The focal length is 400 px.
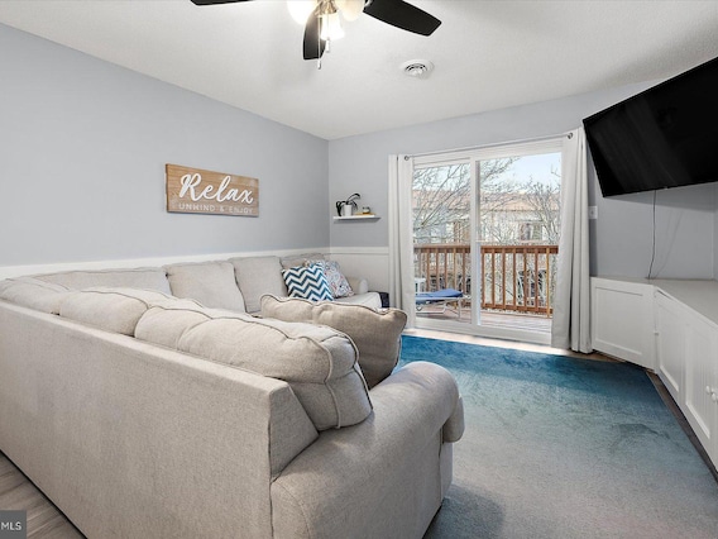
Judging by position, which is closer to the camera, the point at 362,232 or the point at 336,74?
the point at 336,74

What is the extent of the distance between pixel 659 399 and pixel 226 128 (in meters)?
3.91

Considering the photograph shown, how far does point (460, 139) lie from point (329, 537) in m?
4.04

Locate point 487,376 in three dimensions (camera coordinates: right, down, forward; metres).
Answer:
(0.97, 0.81, 3.06)

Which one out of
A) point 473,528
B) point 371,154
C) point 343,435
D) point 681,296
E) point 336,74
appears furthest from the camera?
point 371,154

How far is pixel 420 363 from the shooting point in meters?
1.48

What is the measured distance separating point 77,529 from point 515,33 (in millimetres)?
3311

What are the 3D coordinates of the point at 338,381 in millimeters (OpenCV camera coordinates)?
(-51, 269, 960)

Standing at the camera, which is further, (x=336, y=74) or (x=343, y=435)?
(x=336, y=74)

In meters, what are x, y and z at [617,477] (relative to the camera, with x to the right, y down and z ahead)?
(1.14, 0.92, 1.81)

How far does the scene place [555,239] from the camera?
402 cm

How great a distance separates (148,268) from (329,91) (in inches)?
80.1

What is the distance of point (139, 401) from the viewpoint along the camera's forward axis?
42.2 inches

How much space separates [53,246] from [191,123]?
146cm

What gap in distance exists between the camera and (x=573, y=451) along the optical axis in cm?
203

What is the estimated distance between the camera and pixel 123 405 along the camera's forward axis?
1.12 m

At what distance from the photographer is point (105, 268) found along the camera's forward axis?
8.89ft

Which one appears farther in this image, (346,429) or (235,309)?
(235,309)

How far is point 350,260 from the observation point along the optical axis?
498cm

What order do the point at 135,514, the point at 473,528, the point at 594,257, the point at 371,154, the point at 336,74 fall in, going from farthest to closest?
the point at 371,154 > the point at 594,257 > the point at 336,74 > the point at 473,528 > the point at 135,514

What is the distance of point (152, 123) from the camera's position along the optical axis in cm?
299

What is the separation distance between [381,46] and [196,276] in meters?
2.10

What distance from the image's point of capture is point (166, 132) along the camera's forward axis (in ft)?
10.1
